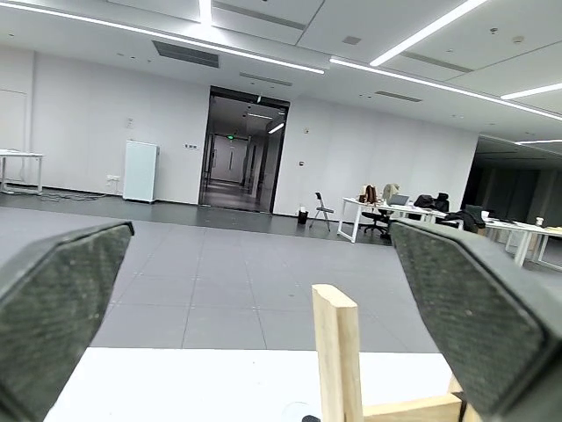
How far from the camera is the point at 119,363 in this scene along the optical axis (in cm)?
40.5

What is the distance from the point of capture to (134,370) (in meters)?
0.396

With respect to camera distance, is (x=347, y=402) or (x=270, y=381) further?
(x=270, y=381)

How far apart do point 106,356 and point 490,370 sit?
1.666 ft

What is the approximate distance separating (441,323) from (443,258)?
0.018m

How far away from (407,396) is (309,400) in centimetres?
16.5

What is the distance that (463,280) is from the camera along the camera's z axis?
62 millimetres

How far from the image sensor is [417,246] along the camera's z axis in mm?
79

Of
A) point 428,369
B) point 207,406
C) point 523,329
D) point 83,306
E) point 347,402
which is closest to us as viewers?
point 523,329

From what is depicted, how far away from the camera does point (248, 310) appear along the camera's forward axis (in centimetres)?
201.7

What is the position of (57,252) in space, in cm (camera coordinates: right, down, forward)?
(-5.1, 0.7, 6.2)

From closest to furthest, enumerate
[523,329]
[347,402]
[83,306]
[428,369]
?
[523,329], [83,306], [347,402], [428,369]

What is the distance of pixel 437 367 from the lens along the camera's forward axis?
0.510m

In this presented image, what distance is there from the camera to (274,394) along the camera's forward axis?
393 mm

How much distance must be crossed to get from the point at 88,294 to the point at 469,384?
100 millimetres

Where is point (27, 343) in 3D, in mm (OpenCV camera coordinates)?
(-50, 24, 52)

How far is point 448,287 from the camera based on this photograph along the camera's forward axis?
67mm

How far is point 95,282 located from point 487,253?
10.2cm

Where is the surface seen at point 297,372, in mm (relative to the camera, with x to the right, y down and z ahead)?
(32, 253, 446)

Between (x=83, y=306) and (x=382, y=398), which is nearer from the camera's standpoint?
(x=83, y=306)

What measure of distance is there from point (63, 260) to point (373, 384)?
50.7 cm

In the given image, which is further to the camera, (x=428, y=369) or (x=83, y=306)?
(x=428, y=369)

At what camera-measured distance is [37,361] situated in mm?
54
